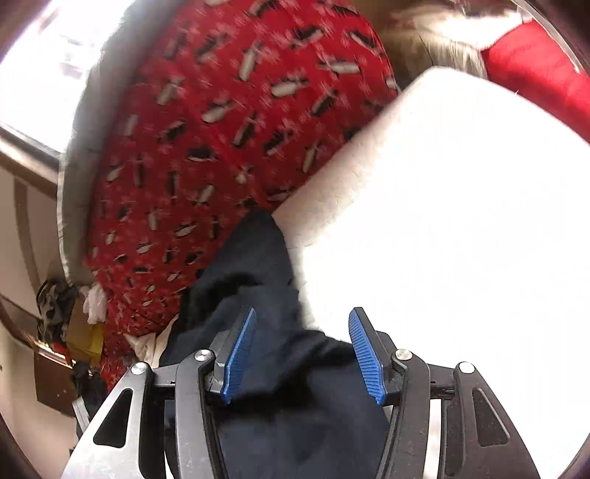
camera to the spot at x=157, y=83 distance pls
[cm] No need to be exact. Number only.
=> 20
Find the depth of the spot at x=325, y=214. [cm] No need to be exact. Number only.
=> 24
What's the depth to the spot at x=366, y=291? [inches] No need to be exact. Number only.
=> 7
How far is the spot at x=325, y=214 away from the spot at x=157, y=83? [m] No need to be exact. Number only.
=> 0.29
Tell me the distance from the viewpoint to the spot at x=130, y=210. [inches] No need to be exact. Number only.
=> 13
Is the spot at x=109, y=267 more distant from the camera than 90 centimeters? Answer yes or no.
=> no
